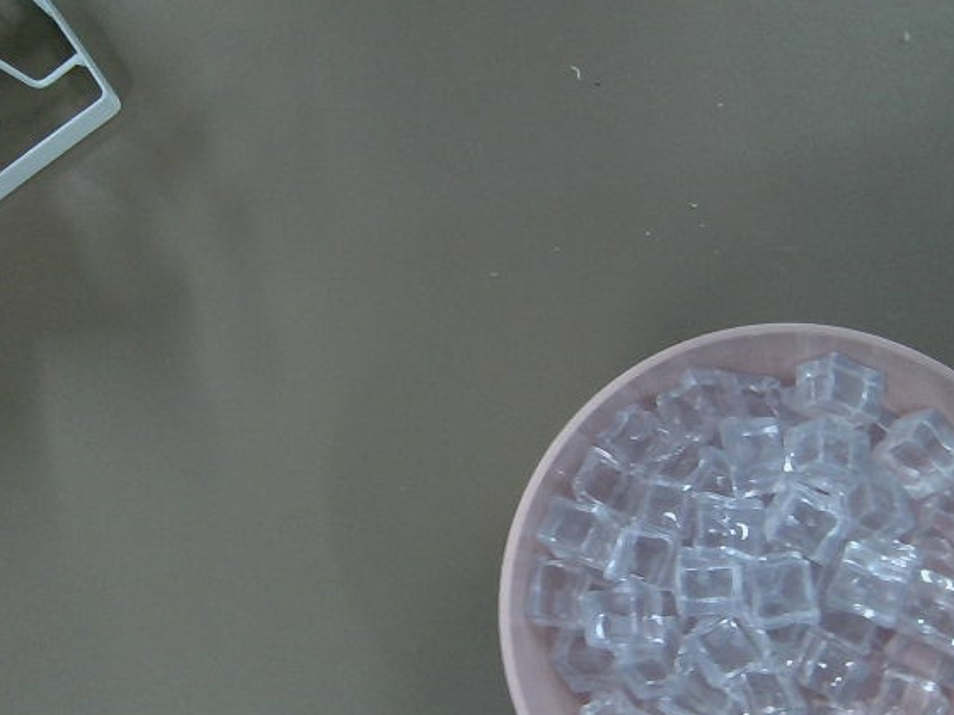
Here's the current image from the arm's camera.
Question: How much is the width of the ice at (920,448)?
a. 1.6 centimetres b. 2.9 centimetres c. 9.9 centimetres d. 5.4 centimetres
Answer: b. 2.9 centimetres

